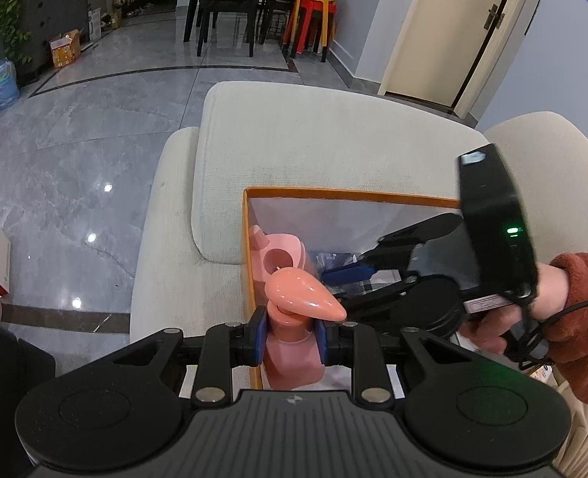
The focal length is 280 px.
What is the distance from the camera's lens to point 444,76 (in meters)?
1.626

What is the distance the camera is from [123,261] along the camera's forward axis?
2.238 ft

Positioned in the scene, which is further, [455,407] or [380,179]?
[380,179]

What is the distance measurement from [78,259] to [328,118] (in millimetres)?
781

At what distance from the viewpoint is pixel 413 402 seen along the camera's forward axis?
0.173 ft

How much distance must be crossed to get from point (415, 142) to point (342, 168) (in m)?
0.164

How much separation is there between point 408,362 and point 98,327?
0.747 m

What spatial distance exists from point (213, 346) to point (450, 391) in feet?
0.230

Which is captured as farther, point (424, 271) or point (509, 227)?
point (424, 271)

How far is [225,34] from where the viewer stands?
2063mm

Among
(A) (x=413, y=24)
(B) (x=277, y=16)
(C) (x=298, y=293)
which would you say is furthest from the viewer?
(B) (x=277, y=16)

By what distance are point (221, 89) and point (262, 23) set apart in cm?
223.3

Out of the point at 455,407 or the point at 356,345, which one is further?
the point at 356,345

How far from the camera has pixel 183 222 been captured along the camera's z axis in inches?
13.60

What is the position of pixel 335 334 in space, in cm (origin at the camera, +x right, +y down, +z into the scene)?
(1.6, 3.6, 10.1)

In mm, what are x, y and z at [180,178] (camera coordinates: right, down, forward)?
(-168, -90, 382)

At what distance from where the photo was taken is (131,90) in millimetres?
1262

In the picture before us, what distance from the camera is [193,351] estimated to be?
0.285 ft

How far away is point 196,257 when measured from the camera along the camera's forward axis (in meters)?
0.330

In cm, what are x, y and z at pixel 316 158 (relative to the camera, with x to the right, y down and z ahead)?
(2.9, -10.6, 35.7)

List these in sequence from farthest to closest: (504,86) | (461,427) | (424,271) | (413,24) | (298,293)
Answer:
(413,24) > (504,86) > (424,271) > (298,293) > (461,427)

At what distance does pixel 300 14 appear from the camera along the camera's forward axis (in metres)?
1.573

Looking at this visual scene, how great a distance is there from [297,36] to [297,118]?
1.902 m
